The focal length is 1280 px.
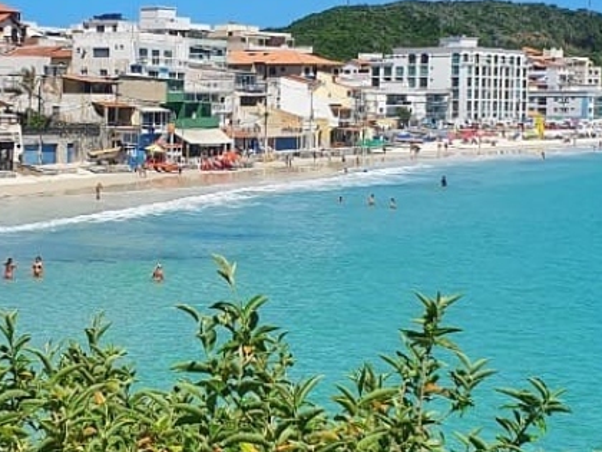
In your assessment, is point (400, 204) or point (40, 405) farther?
point (400, 204)

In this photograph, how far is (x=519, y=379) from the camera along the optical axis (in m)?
26.6

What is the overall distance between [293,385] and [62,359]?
2087 mm

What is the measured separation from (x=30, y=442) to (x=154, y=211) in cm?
5409

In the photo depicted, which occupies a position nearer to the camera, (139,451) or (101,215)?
(139,451)

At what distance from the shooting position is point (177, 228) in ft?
177

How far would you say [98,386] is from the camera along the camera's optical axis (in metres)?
6.85

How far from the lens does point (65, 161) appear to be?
78.5m

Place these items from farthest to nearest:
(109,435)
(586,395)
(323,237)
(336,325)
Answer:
(323,237) → (336,325) → (586,395) → (109,435)

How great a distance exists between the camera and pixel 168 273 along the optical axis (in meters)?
40.7

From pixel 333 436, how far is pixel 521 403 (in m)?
1.26

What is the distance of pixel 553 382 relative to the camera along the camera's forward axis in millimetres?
26682

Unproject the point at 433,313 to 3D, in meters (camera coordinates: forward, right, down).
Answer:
(6.92, 0.70, 0.46)

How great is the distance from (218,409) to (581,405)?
62.3 ft

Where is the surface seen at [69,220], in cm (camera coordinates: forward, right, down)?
(5483, -999, -24)

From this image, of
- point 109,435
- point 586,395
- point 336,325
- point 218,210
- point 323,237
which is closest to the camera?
point 109,435

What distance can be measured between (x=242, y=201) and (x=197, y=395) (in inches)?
2481

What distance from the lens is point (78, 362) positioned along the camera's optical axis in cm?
807

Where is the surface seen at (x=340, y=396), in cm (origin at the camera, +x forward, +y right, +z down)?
(677, 20, 89)

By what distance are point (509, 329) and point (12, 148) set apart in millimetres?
45916

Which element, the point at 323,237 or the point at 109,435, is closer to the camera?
the point at 109,435

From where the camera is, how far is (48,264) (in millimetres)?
41486

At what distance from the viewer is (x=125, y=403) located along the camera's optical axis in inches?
294
